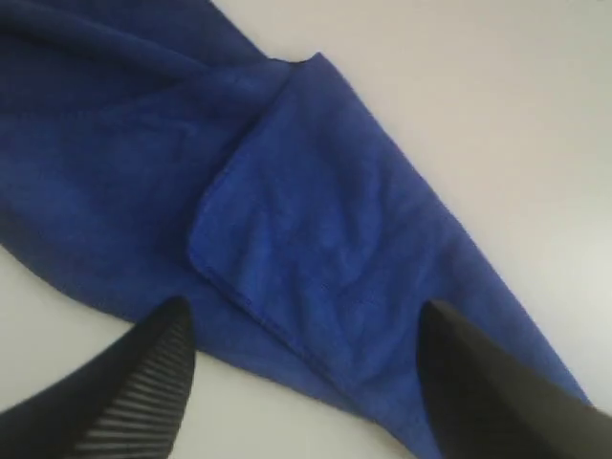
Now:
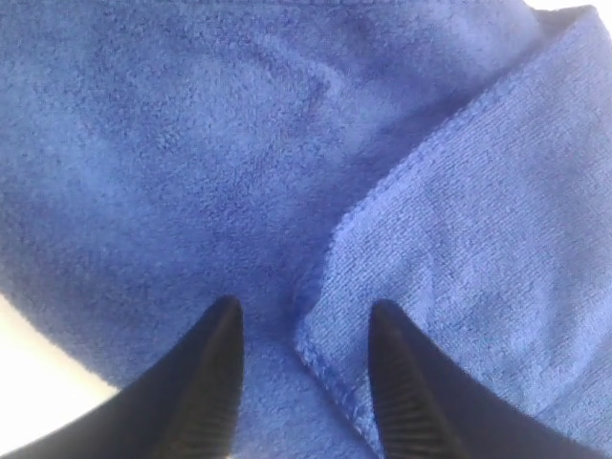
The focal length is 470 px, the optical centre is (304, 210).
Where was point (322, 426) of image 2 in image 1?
[223, 310]
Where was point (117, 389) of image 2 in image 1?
[107, 313]
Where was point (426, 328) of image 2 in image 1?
[271, 246]
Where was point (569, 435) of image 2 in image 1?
[374, 287]
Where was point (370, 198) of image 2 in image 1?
[220, 182]
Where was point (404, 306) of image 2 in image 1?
[254, 235]
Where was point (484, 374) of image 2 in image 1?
[312, 263]
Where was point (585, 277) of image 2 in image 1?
[359, 196]
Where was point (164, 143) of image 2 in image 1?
[107, 181]
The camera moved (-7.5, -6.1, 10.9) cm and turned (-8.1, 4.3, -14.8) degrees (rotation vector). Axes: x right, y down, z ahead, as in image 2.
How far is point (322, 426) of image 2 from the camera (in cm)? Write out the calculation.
Same point in image 1: (223, 310)
Lens distortion: small
Corrected for the turn = (223, 310) rotated by (8.1, -4.3, 14.8) degrees = (174, 216)
Disparity in y = 216 - 426 = -210 px
Pixels from centre = 216 - 210 = 6 px
Depth = (focal length · move down - pixels from centre · move ahead) / disparity = (470 · (-6.1) - 6 · 10.9) / (-210) = (-2867 - 65.4) / (-210) = -2932.4 / (-210) = 14.0 cm
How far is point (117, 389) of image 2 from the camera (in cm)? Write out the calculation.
Same point in image 1: (107, 313)
Lens distortion: small
Corrected for the turn = (107, 313) rotated by (8.1, -4.3, 14.8) degrees = (55, 189)
Disparity in y = 189 - 389 = -200 px
Pixels from centre = 189 - 210 = -21 px
Depth = (focal length · move down - pixels from centre · move ahead) / disparity = (470 · (-6.1) - (-21) · 10.9) / (-200) = (-2867 - (-228.9)) / (-200) = -2638.1 / (-200) = 13.2 cm
